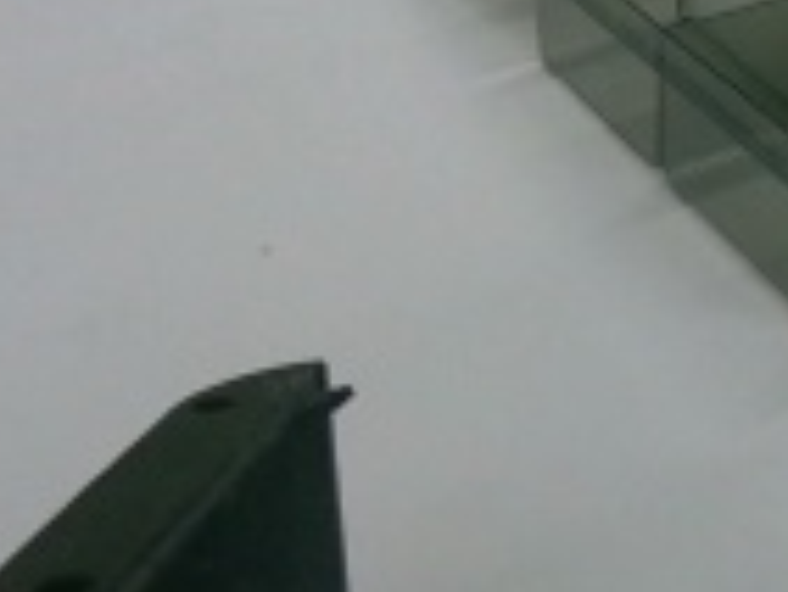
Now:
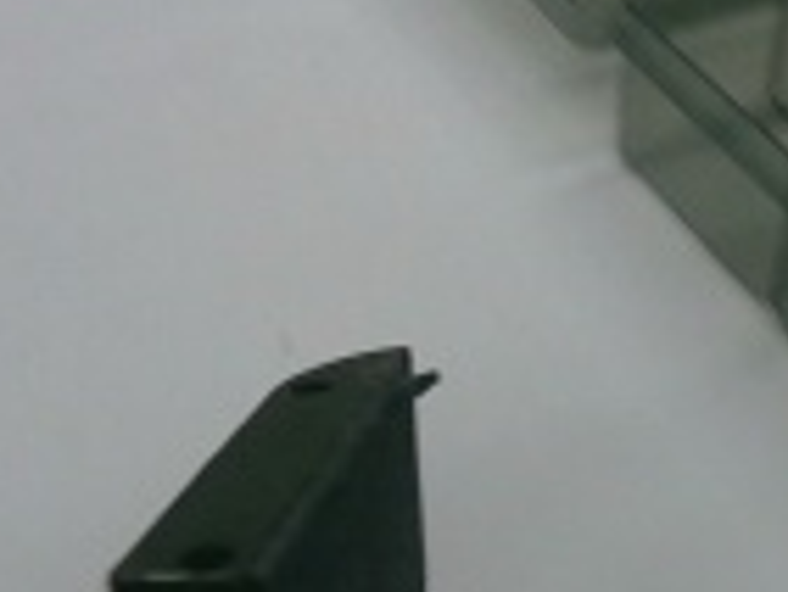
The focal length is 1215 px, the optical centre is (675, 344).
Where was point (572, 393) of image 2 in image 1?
[495, 252]
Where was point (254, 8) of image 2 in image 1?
out of view
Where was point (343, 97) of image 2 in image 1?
[297, 39]
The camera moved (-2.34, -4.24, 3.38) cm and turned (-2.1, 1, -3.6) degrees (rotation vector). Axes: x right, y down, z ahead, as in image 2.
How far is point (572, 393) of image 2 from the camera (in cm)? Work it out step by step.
Match in image 1: (495, 252)
Lens distortion: small
Without the rotation = (495, 252) rotated by (2.1, -1, 3.6) degrees = (480, 195)
Shift in y = 195 − 393 = -198 px
Pixels from centre = 195 − 344 = -149 px
Depth = (focal length × move down − pixels from centre × move ahead) / shift = (1215 × (-4.24) − (-149) × 3.38) / (-198) = (-5151.6 − (-503.62)) / (-198) = -4647.98 / (-198) = 23.5 cm
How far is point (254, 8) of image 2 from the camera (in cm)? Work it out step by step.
Match in image 1: out of view, so can't triangulate
Depth ≈ 31.3 cm
